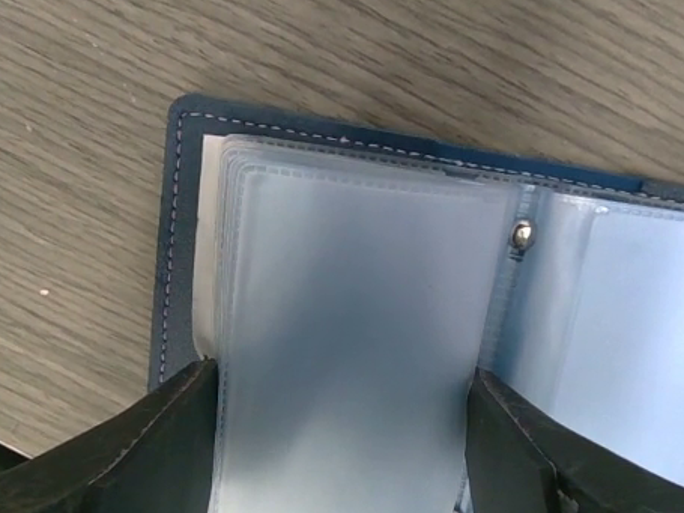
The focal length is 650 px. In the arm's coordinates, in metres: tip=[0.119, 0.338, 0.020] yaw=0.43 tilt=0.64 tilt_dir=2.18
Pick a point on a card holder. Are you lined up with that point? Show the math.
Card holder: pixel (672, 282)
Going straight down, the gripper lands at: (337, 384)
Error right in the image ≈ 0.069 m
Error up in the image ≈ 0.026 m
Image right, in the arm's axes = (cos(yaw), sin(yaw)) = (cos(0.43), sin(0.43)) = (0.909, 0.417)
Image up, in the arm's axes = (-sin(yaw), cos(yaw)) = (-0.417, 0.909)
Move = error right × image right + error up × image up = 0.069 × (0.909, 0.417) + 0.026 × (-0.417, 0.909) = (0.052, 0.052) m
New position = tip + move = (0.119, 0.338) + (0.052, 0.052) = (0.171, 0.390) m
Length of the move = √(0.052² + 0.052²) = 0.074 m
Lined up (within 0.02 m)? 0.074 ≥ 0.02, so no
